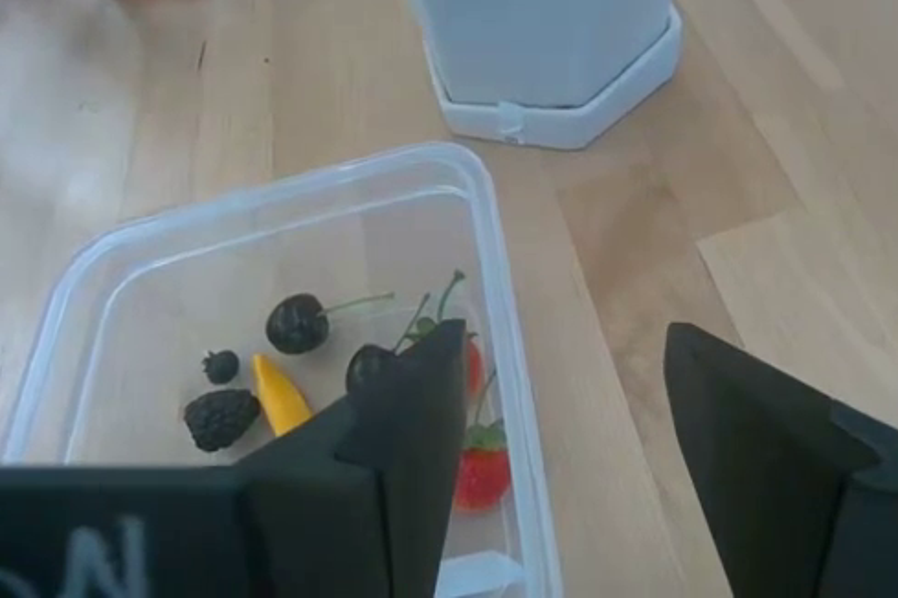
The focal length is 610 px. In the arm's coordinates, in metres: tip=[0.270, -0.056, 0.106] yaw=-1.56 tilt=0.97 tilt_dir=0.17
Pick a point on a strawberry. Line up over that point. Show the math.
Strawberry: at (483, 472)
Going straight down, the gripper lands at: (616, 509)
Offset right in the picture: about -0.042 m
Offset up in the picture: about 0.009 m
Picture right, in the arm's axes = (cos(yaw), sin(yaw)) = (cos(-1.56), sin(-1.56)) = (0.011, -1.000)
Picture up, in the arm's axes = (-sin(yaw), cos(yaw)) = (1.000, 0.011)
Move = offset right * picture right + offset up * picture up = -0.042 * (0.011, -1.000) + 0.009 * (1.000, 0.011) = (0.009, 0.042) m
Target = tip + move = (0.270, -0.056) + (0.009, 0.042) = (0.279, -0.014) m
Distance to move = sqrt(0.009^2 + 0.042^2) = 0.043 m
Lined up already (within 0.02 m)? 0.043 >= 0.02, so no
